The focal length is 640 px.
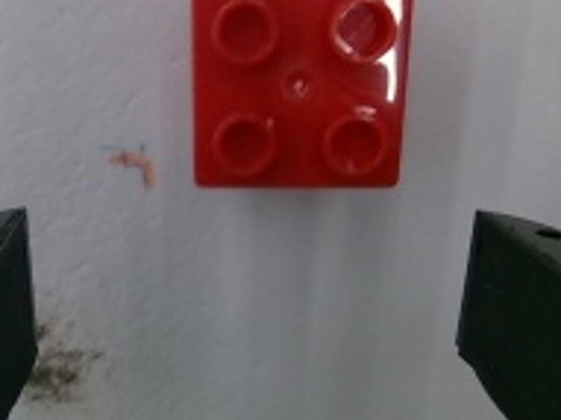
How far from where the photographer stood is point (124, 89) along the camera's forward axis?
0.132 m

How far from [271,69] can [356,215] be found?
0.189ft

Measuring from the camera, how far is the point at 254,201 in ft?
0.460

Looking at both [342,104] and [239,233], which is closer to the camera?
[342,104]

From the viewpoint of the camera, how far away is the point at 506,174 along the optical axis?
14.2 centimetres

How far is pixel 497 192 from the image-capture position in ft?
0.470

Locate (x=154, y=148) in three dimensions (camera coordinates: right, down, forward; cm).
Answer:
(-2.7, -1.3, 13.5)

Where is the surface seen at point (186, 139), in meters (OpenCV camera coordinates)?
(-0.020, -0.015, 0.135)

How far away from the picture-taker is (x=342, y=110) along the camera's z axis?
95 mm

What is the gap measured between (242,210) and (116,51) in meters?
0.043

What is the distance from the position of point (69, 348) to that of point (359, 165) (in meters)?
0.089

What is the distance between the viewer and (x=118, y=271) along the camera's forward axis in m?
0.142

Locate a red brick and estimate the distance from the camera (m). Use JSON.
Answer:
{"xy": [303, 77], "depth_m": 0.093}

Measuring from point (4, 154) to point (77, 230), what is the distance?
0.077 ft

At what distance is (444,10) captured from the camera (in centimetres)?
13.2

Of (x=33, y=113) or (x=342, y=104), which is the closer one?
(x=342, y=104)

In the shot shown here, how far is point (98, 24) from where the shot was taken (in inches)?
5.03

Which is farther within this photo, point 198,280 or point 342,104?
point 198,280
